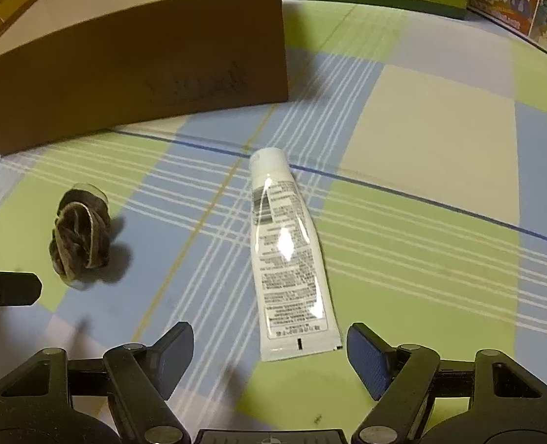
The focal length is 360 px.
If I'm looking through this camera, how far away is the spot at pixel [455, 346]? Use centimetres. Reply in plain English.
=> The camera is separated from the spot at pixel [455, 346] by 18.7 cm.
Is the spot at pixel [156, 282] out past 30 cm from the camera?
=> Nope.
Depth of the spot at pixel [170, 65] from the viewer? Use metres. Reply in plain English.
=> In camera coordinates, the spot at pixel [170, 65] has a depth of 0.281 m.
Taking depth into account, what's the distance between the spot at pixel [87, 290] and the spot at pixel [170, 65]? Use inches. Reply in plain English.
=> The Euclidean distance from the spot at pixel [87, 290] to the spot at pixel [170, 65] measures 7.5 in.
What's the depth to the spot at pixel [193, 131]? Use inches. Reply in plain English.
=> The estimated depth of the spot at pixel [193, 131] from the camera is 12.4 in.
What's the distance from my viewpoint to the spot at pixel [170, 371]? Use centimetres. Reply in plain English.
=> Relative to the camera, the spot at pixel [170, 371] sits at a depth of 10.2 cm.
